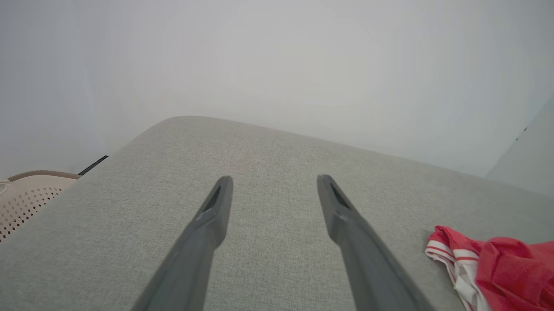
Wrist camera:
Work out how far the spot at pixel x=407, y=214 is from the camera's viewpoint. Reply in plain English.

Close to 0.308 meters.

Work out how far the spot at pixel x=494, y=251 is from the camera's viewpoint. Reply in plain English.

Close to 0.211 meters.

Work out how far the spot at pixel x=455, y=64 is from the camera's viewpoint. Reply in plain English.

Close to 0.552 meters.

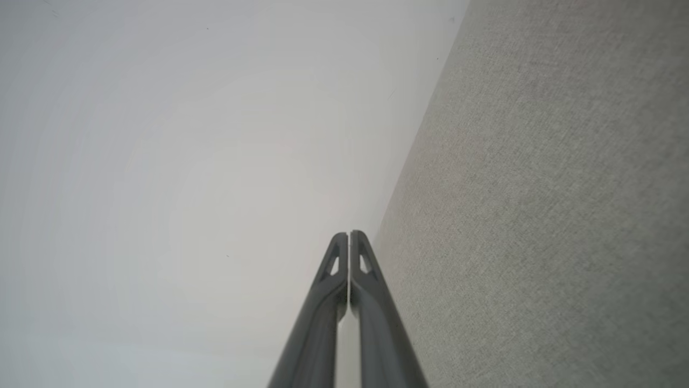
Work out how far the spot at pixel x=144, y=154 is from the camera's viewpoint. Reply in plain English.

Close to 0.489 meters.

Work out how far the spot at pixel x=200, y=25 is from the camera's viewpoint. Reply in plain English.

Close to 0.425 meters.

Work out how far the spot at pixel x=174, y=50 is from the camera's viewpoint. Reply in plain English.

Close to 0.429 meters.

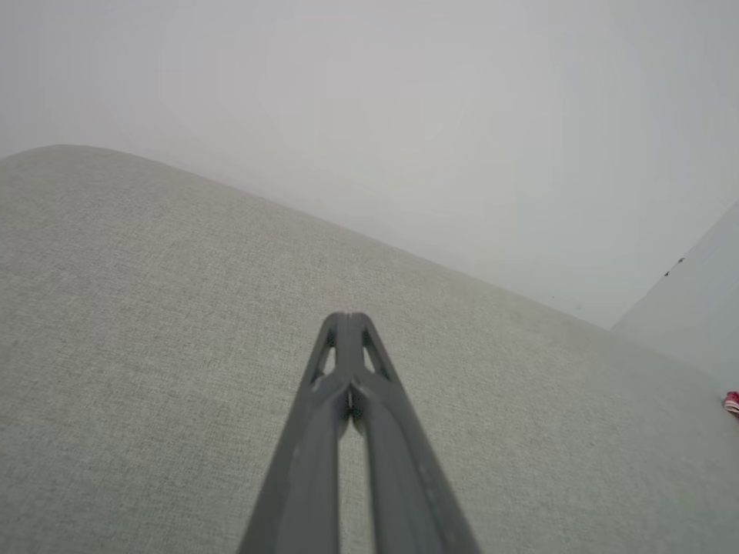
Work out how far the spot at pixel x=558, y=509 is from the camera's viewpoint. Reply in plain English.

Close to 0.246 meters.

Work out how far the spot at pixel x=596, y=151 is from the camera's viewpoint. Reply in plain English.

Close to 0.628 meters.

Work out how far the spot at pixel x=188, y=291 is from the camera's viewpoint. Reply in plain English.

Close to 0.284 meters.

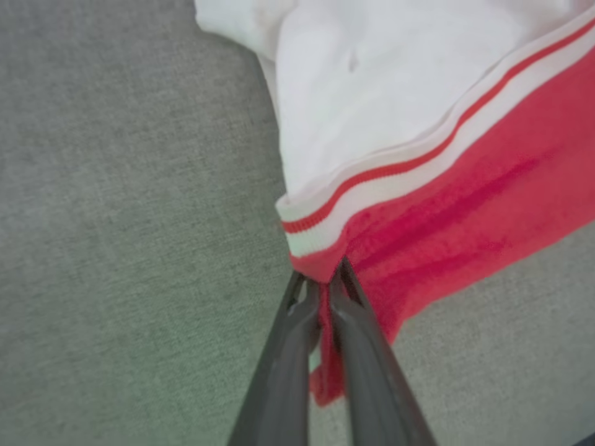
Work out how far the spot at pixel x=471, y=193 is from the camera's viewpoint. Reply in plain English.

Close to 0.123 meters.

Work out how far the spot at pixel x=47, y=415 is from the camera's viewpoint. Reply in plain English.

Close to 0.119 meters.

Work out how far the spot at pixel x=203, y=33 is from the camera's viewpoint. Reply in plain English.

Close to 0.108 meters.

